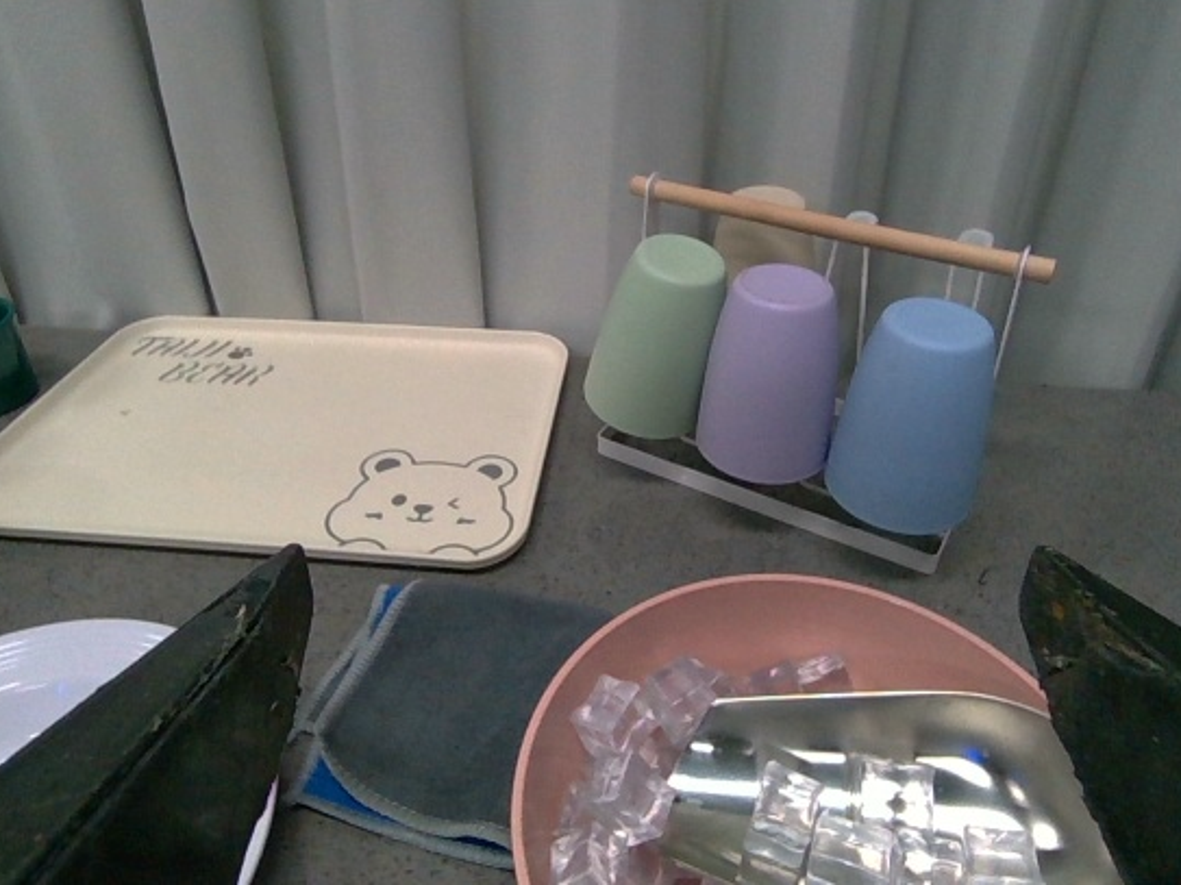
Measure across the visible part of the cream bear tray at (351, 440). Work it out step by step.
Actual size: about 38.9 cm
Edge pixels: (17, 418), (544, 453)
Apparent size = sqrt((544 - 17)^2 + (453 - 418)^2) = 528 px
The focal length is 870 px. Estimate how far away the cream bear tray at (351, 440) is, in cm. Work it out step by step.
Depth = focal length * actual size / apparent size = 870 * 38.9 / 528 = 64.1 cm
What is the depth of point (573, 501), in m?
0.559
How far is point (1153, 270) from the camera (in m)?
0.632
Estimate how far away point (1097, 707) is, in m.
0.087
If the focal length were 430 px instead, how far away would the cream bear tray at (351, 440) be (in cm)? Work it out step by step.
Depth = focal length * actual size / apparent size = 430 * 38.9 / 528 = 31.7 cm
